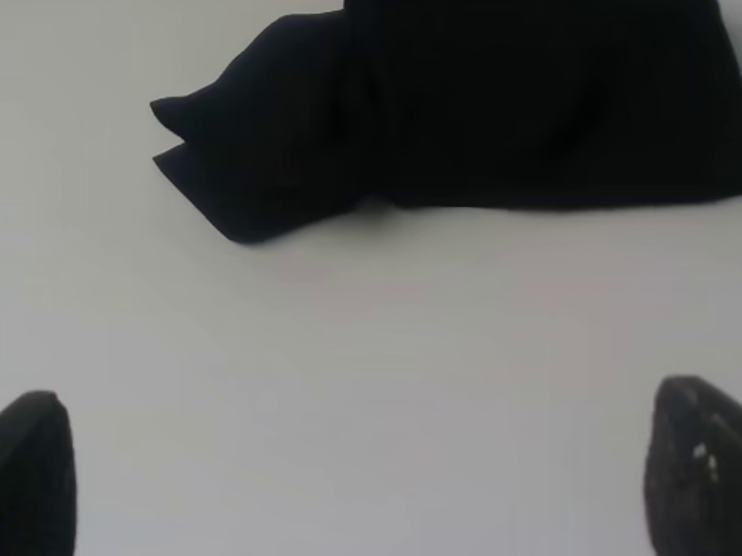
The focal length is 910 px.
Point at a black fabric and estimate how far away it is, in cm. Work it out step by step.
Position in the image: (567, 79)
Endpoints: (155, 111), (734, 59)
Span in pixels = sqrt((734 - 155)^2 + (111 - 59)^2) = 581 px
Real span ≈ 31.4 cm
Depth = focal length * real span / span in pixels = 910 * 31.4 / 581 = 49.2 cm
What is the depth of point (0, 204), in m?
0.47
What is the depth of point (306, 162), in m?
0.45
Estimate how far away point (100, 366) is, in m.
0.42
